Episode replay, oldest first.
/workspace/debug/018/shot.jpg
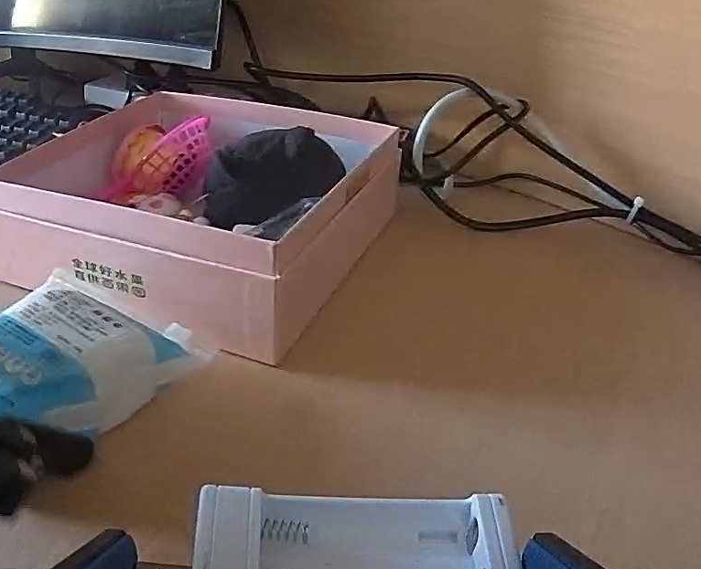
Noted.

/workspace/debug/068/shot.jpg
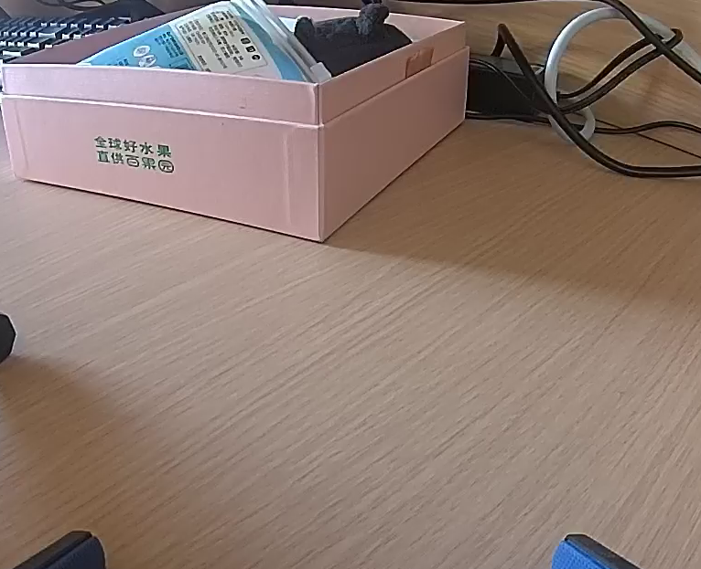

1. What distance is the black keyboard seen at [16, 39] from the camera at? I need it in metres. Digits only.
0.55
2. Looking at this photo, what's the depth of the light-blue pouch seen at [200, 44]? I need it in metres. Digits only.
0.32
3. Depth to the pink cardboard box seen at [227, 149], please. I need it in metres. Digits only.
0.28
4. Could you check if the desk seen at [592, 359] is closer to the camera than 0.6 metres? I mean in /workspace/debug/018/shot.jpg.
Yes.
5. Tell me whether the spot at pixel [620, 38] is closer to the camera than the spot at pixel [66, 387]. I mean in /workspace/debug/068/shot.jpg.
No.
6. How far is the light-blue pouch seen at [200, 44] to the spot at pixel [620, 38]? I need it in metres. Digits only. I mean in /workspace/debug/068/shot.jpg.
0.28
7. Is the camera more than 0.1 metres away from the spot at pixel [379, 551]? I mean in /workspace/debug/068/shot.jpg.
Yes.
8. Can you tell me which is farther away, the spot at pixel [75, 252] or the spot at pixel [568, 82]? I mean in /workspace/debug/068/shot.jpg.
spot at pixel [568, 82]
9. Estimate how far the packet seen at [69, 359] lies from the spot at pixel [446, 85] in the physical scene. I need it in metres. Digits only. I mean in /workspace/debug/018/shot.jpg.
0.40
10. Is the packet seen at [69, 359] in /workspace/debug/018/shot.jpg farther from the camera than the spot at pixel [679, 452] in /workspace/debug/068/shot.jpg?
Yes.
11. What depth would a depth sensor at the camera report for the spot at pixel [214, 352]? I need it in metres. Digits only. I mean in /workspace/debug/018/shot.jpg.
0.34
